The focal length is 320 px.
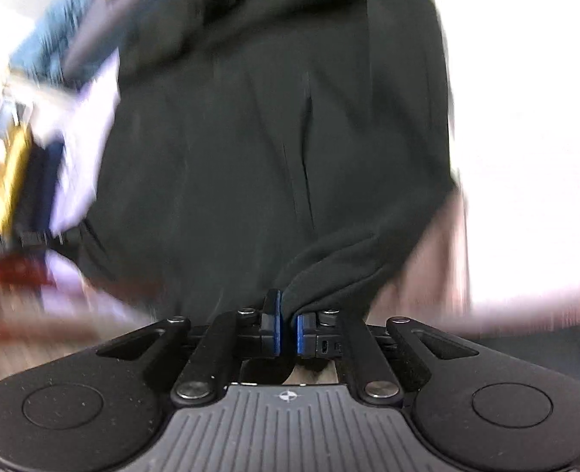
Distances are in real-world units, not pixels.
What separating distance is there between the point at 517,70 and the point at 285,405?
27.0 cm

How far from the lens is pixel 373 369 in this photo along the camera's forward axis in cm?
6.6

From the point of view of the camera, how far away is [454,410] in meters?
0.05

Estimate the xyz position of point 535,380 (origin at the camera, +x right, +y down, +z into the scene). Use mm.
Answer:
(56, 33, 51)

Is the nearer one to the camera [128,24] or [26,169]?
[26,169]

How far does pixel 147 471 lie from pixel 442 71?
0.29 meters

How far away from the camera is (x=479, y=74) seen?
201mm

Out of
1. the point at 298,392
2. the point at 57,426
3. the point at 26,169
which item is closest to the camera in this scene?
the point at 57,426

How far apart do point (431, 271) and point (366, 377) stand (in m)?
0.17

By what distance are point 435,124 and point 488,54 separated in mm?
86

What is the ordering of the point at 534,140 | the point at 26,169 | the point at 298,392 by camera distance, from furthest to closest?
1. the point at 26,169
2. the point at 534,140
3. the point at 298,392

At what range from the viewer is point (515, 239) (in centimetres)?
18.2

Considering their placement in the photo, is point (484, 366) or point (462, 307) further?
point (462, 307)

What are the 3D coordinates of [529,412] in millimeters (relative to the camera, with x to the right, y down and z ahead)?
(48, 35, 43)

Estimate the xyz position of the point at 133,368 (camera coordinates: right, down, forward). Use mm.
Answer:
(-35, 30, 61)

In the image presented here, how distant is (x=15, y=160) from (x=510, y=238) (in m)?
1.05

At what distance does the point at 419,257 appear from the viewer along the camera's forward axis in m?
0.21

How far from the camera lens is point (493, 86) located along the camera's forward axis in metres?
0.19

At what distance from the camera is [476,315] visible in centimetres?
19.5

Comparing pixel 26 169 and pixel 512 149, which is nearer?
pixel 512 149

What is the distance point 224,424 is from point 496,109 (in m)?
0.26

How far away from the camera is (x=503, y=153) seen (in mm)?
189

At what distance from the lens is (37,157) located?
2.320 feet
